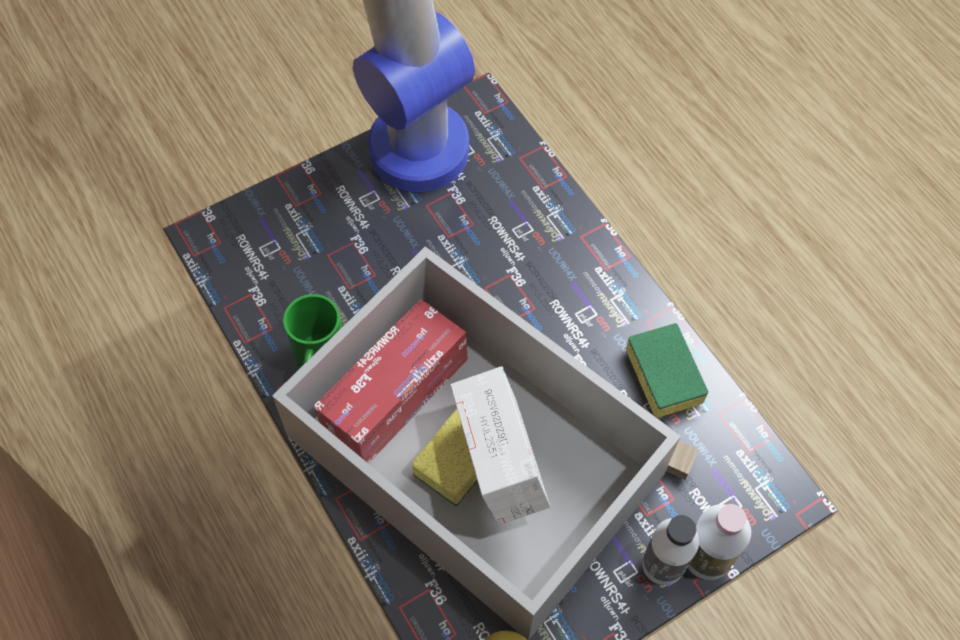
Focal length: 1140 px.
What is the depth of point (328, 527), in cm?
218.3
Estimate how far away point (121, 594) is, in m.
2.119
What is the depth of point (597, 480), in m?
1.365
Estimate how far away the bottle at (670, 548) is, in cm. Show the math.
Actual size ~ 4.7 cm
Opposite edges: (651, 539), (691, 559)
Apparent size = sqrt((691 - 651)**2 + (559 - 539)**2) = 45 px
Depth = focal length * actual size / apparent size = 1140 * 4.7 / 45 = 119.1 cm
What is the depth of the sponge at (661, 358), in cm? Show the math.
Actual size ~ 10.8 cm
Opposite edges: (649, 330), (683, 408)
Apparent size = sqrt((683 - 649)**2 + (408 - 330)**2) = 85 px
Depth = focal length * actual size / apparent size = 1140 * 10.8 / 85 = 144.8 cm
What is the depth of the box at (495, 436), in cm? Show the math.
Actual size ~ 16.4 cm
Opposite edges: (476, 376), (521, 516)
Apparent size = sqrt((521 - 476)**2 + (516 - 376)**2) = 147 px
Depth = focal length * actual size / apparent size = 1140 * 16.4 / 147 = 127.2 cm
